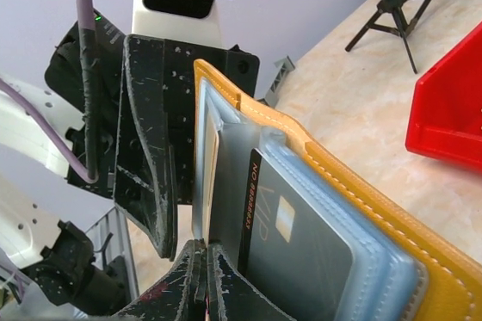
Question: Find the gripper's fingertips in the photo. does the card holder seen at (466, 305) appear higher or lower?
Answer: Lower.

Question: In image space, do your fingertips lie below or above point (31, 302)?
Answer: Above.

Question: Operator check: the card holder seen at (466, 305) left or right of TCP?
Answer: Right.

